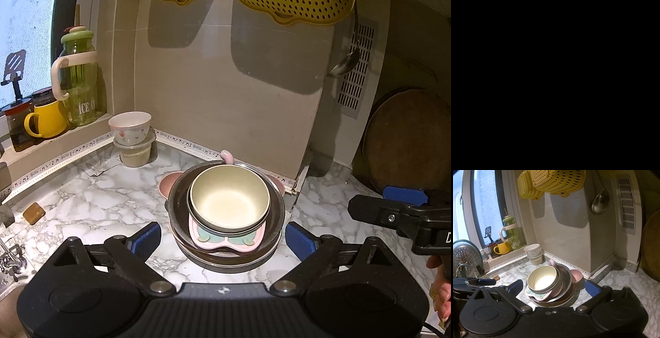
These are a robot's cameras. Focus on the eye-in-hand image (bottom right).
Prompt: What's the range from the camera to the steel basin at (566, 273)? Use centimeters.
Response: 36.6

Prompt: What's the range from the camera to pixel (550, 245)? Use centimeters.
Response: 55.9

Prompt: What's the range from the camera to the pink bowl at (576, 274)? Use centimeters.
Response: 39.3

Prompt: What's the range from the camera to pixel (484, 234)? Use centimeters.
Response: 56.1

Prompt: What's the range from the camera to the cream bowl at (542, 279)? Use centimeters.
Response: 35.3

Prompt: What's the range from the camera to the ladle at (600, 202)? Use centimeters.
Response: 23.5

